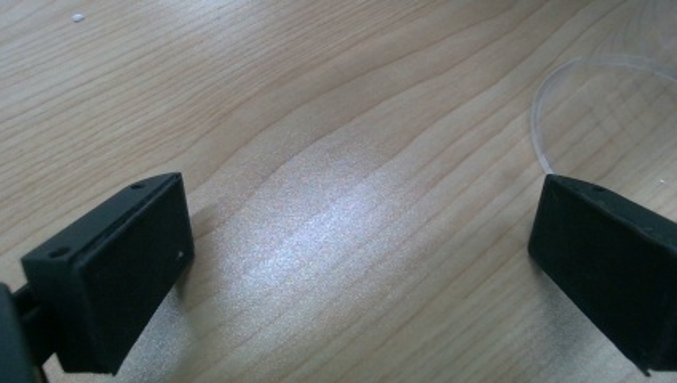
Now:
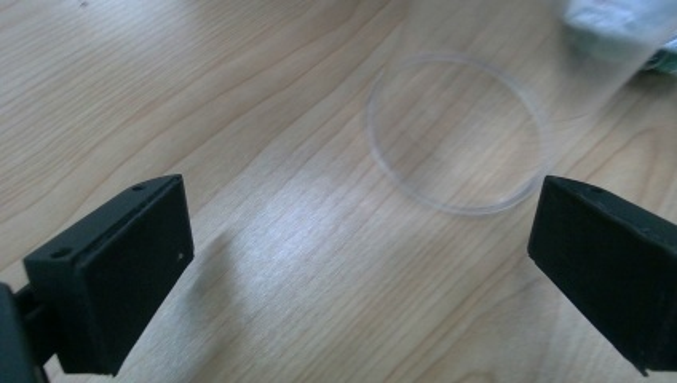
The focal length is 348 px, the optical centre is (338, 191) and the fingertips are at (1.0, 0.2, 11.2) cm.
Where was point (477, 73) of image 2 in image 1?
[667, 84]
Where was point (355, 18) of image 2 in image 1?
[520, 6]
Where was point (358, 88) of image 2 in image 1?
[523, 85]
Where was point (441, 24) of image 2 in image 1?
[622, 24]
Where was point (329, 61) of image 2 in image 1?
[490, 51]
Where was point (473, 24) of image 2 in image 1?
[663, 28]
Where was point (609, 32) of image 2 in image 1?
out of view
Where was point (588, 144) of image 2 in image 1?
out of view
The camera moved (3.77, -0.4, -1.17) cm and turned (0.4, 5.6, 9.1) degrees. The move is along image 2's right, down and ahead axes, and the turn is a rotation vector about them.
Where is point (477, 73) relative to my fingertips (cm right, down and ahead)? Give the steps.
Match in image 1: (667, 84)
Lens distortion: small
Without the rotation = (667, 84) rotated by (-0.4, -5.6, -9.1) degrees = (589, 51)
Disparity in x = 589 - 477 = 112 px
Pixels from centre = 589 - 338 = 251 px
Depth = (focal length * move right - pixels from centre * move ahead) / disparity = (348 * 3.77 - 251 * (-1.17)) / 112 = (1311.96 - (-293.67)) / 112 = 1605.63 / 112 = 14.3 cm
Right of the camera = (x - centre x) * depth / focal length = (477 - 338) * 14.3 / 348 = 5.7 cm
Down from the camera = (y - centre y) * depth / focal length = (73 - 191) * 14.3 / 348 = -4.8 cm
From the fingertips = (right, down, depth) - fingertips = (5.7, -4.8, 14.3) - (1.0, 0.2, 11.2) = (4.7, -5.0, 3.1) cm
Would the fingertips close on that exact spot? no
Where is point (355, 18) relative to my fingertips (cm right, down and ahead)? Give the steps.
Match in image 1: (520, 6)
Lens distortion: small
Without the rotation = (520, 6) rotated by (-0.4, -5.6, -9.1) degrees = (449, -6)
Disparity in x = 449 - 355 = 94 px
Pixels from centre = 449 - 338 = 111 px
Depth = (focal length * move right - pixels from centre * move ahead) / disparity = (348 * 3.77 - 111 * (-1.17)) / 94 = (1311.96 - (-129.87)) / 94 = 1441.83 / 94 = 15.3 cm
Right of the camera = (x - centre x) * depth / focal length = (355 - 338) * 15.3 / 348 = 0.7 cm
Down from the camera = (y - centre y) * depth / focal length = (18 - 191) * 15.3 / 348 = -7.6 cm
From the fingertips = (right, down, depth) - fingertips = (0.7, -7.6, 15.3) - (1.0, 0.2, 11.2) = (-0.3, -7.8, 4.1) cm
Would the fingertips close on that exact spot? no
